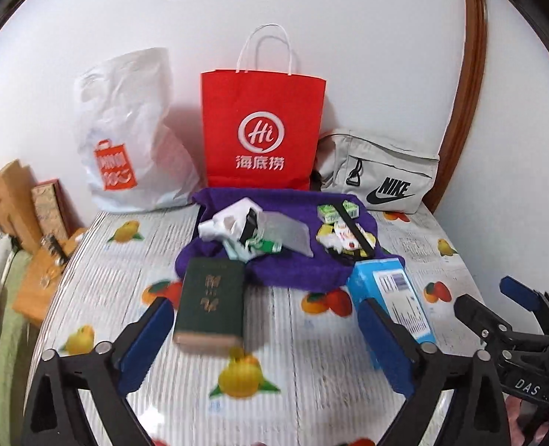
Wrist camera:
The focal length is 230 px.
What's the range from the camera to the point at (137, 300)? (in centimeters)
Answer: 28.7
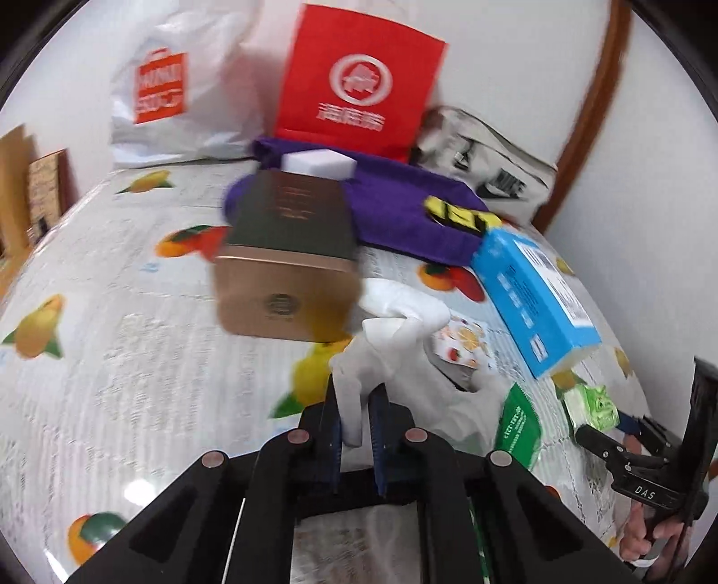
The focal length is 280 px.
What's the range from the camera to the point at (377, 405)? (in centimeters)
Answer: 9.2
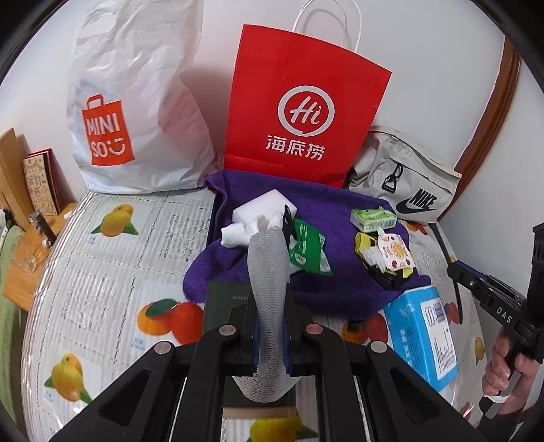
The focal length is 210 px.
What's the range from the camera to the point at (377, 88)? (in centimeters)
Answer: 22.7
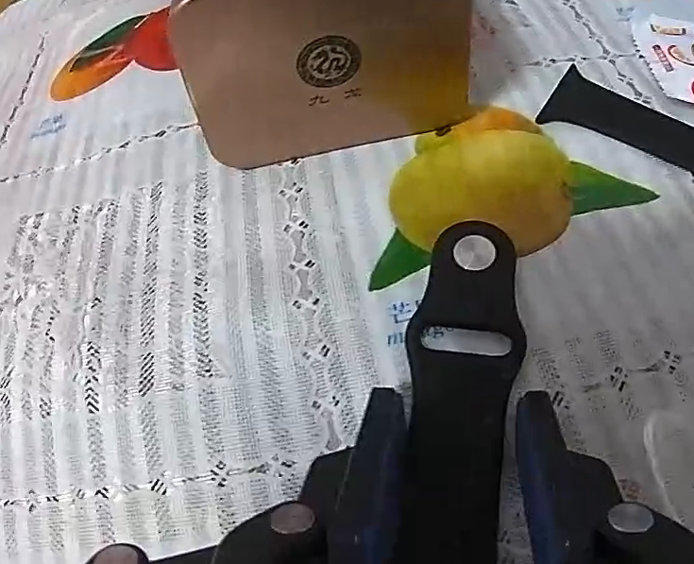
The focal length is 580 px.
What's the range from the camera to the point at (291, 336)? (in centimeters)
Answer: 14.3
